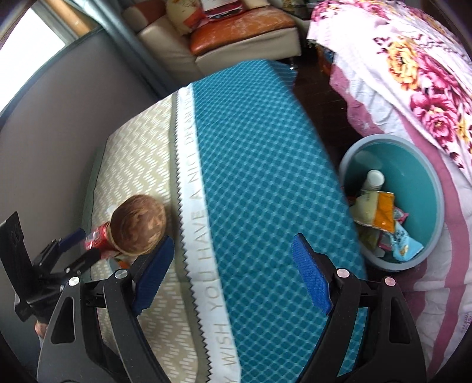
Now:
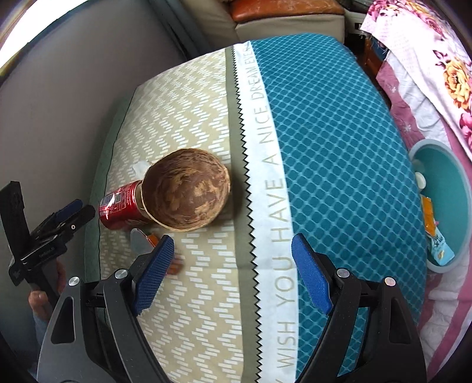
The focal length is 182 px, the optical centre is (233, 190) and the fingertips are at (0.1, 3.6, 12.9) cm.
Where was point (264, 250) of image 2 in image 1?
[194, 266]
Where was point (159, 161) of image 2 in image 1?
[121, 205]
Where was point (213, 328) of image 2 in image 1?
[171, 330]
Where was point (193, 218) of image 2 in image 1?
[147, 246]
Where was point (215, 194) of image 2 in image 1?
[160, 227]
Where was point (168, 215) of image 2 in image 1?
[130, 245]
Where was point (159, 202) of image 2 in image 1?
[124, 236]
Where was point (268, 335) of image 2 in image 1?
[209, 335]
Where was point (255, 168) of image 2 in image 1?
[185, 204]
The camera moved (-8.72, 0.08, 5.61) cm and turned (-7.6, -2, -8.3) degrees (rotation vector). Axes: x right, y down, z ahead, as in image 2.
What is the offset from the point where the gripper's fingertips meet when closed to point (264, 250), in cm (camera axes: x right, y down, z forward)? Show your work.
In image 1: (194, 266)
Lens distortion: too large to triangulate
Estimated depth ≈ 17.8 cm
Right of the camera ≈ 3.3 cm
Down from the camera ≈ 6.3 cm
From the fingertips = (right, down, depth) - fingertips = (3.3, 6.3, 17.8) - (0.1, 3.6, 12.9) = (3.2, 2.7, 4.9) cm
Between the fingers? no
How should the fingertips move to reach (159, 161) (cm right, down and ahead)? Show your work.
In image 1: (121, 205)
Lens distortion: too large to triangulate
Estimated depth ≈ 20.8 cm
Right of the camera ≈ -9.0 cm
Down from the camera ≈ -3.5 cm
From the fingertips = (right, down, depth) - fingertips = (-9.0, -3.5, 20.8) - (0.1, 3.6, 12.9) = (-9.1, -7.1, 7.9) cm
Between the fingers? no
